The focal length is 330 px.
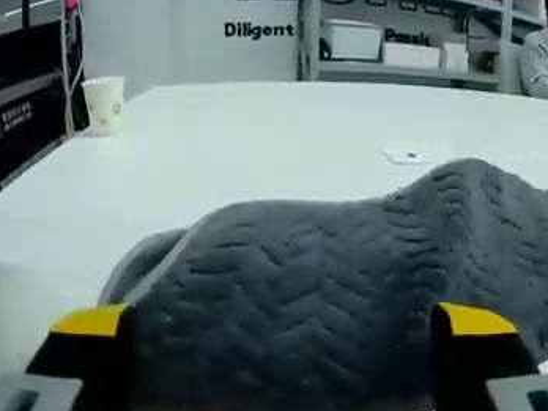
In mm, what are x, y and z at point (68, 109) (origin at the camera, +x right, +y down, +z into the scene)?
(-1545, -667, 2068)

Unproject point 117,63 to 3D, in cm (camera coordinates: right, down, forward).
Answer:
(-117.0, -101.0, 209.8)

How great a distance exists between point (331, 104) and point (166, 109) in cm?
33.0

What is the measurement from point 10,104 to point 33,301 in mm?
2078

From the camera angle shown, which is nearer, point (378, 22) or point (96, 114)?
point (96, 114)

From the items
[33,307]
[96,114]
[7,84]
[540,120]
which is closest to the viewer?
[33,307]

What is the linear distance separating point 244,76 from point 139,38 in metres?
0.87

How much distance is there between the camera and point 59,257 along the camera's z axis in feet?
0.69

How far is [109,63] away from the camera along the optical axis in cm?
208.5

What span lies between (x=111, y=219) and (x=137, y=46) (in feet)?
7.57

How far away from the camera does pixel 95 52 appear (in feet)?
6.62

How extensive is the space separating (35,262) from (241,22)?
8.111 feet

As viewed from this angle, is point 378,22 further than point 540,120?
Yes

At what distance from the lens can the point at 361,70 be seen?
6.497 ft

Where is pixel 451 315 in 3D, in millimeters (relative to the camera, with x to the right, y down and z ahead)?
(62, 41, 103)

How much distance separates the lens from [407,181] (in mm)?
321

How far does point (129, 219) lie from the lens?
261mm

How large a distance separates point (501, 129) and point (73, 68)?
8.335 ft

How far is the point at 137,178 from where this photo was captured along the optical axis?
0.33m

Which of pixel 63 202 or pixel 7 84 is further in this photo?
pixel 7 84

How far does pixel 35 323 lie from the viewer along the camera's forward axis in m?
0.15

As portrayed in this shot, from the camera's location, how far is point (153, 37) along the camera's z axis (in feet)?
6.77

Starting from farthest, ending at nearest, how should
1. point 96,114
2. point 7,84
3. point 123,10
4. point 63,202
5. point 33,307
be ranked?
point 123,10
point 7,84
point 96,114
point 63,202
point 33,307
